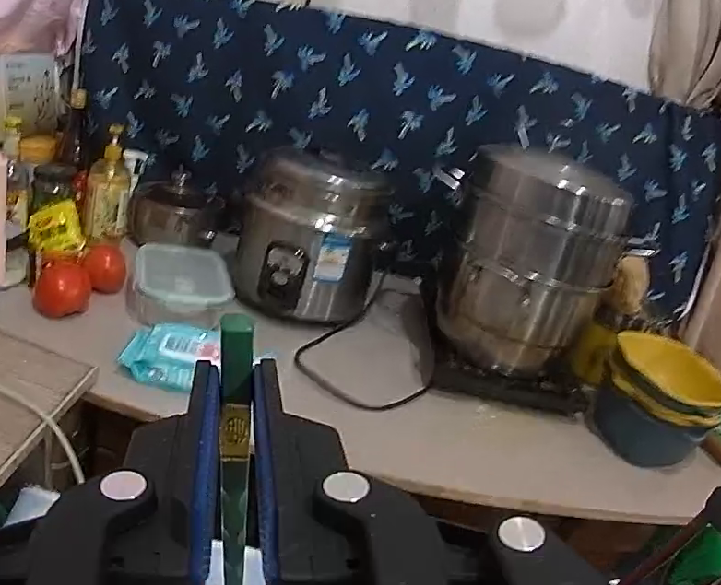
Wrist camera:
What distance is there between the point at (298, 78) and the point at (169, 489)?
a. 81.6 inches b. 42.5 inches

b. 42.5 inches

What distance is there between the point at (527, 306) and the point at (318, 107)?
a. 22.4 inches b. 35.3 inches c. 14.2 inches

a. 22.4 inches

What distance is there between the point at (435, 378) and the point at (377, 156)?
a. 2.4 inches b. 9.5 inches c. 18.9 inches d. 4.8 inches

c. 18.9 inches

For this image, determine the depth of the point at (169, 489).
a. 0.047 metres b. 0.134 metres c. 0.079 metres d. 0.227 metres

c. 0.079 metres

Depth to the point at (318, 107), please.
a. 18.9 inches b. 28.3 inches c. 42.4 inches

c. 42.4 inches

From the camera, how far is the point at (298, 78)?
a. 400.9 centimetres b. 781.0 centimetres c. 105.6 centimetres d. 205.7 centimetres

c. 105.6 centimetres

